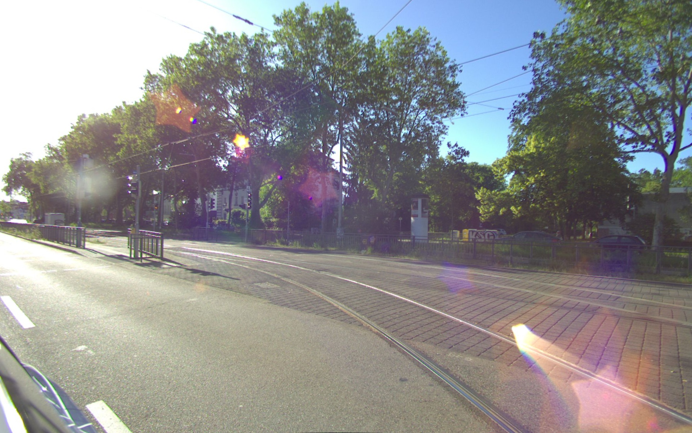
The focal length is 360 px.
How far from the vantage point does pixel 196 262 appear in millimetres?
12818

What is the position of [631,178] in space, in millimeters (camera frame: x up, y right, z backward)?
(3631, 29542, -36478)

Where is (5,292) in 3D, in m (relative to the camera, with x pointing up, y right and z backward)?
(-1.54, -6.89, -7.39)

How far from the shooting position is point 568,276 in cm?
1047

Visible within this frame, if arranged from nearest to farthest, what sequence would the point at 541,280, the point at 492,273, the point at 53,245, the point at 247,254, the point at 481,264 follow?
the point at 541,280
the point at 492,273
the point at 481,264
the point at 247,254
the point at 53,245

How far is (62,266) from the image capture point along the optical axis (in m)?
11.6

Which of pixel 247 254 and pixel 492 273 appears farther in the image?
pixel 247 254

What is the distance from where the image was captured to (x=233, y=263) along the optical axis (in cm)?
1257

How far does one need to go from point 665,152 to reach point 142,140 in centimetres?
4512

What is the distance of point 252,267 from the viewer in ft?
37.6

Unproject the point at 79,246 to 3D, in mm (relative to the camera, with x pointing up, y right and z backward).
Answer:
(-1430, -12444, -17103)

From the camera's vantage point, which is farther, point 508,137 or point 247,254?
point 508,137

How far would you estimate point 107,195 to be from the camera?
7055cm

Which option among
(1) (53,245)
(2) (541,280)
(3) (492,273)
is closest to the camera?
(2) (541,280)

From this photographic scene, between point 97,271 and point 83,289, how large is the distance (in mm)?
3161

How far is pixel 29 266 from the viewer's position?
11.5 m

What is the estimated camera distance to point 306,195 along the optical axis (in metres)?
56.9

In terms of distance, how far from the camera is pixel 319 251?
60.1ft

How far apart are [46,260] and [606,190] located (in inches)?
1721

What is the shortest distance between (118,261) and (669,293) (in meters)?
16.1

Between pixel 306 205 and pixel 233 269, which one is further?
pixel 306 205

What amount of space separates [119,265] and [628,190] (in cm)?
4460

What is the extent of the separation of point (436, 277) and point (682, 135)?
19.3 m
